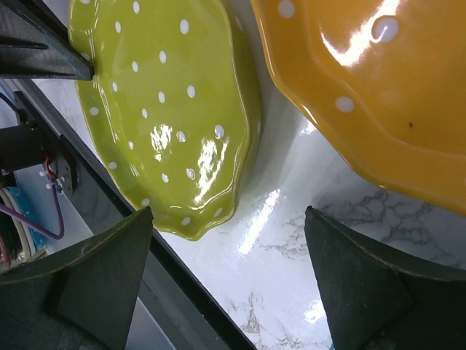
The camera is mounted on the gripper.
Can you tell me whether the orange plate at (378, 95) is more than 20 cm from the gripper's fingertips in a straight line?
(A) No
(B) Yes
Answer: A
The orange plate at (378, 95) doesn't move. Which way, right or left, does the green plate at (167, 110) need to travel in the image to reach it?
(A) right
(B) left
Answer: A
Looking at the green plate at (167, 110), would the orange plate at (378, 95) have to come closer to the camera or go farther from it to end up there?
(A) farther
(B) closer
Answer: A
